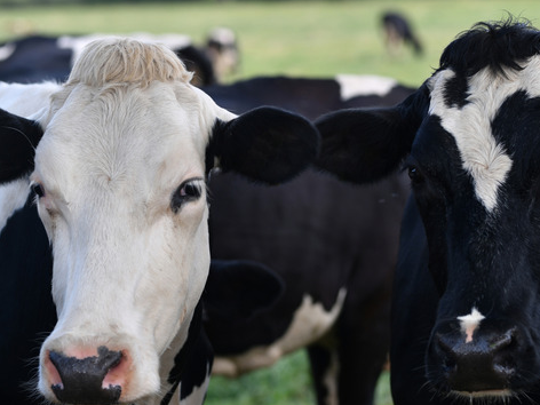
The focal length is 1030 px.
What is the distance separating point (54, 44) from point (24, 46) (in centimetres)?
30

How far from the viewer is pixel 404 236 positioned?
4283mm

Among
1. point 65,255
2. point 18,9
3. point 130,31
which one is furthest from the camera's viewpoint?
point 18,9

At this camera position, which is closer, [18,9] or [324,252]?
[324,252]

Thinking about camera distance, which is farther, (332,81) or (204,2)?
(204,2)

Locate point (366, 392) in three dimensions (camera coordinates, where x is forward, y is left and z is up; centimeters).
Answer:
(559, -53, -104)

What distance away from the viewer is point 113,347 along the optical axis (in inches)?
108

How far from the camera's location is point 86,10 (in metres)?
49.4

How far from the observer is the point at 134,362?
9.11 feet

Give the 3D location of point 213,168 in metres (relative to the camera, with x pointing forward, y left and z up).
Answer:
(3.38, 0.19, 0.11)

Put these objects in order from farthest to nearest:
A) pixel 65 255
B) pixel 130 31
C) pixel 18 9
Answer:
pixel 18 9, pixel 130 31, pixel 65 255

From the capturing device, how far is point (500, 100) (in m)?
3.20

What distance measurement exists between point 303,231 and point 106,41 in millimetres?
2254

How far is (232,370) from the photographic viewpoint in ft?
18.1

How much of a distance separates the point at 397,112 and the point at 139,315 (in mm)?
1273

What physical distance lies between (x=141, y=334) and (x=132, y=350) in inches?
3.4

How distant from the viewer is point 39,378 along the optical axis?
2830mm

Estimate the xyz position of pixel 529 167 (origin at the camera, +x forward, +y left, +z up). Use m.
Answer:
(3.06, -0.77, 0.10)

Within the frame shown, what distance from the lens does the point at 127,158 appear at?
3035 mm

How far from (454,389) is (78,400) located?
3.47ft

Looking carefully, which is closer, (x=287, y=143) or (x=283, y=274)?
(x=287, y=143)

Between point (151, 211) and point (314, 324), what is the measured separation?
101 inches

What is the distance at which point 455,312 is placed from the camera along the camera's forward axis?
9.72ft
